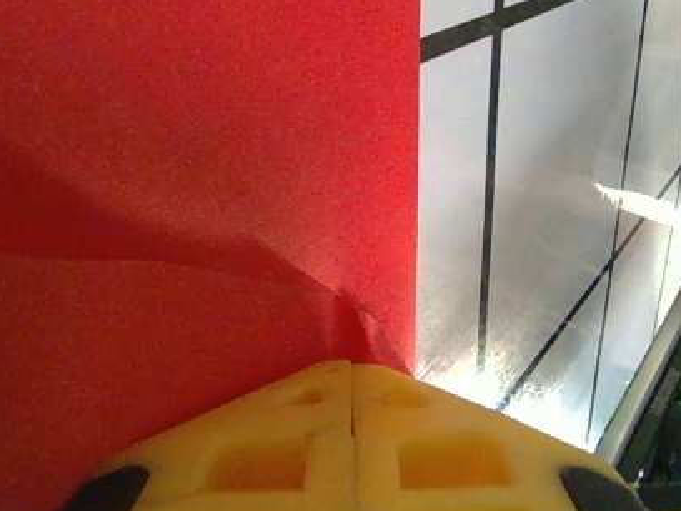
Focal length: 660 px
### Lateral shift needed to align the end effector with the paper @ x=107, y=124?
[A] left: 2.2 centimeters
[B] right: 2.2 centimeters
A

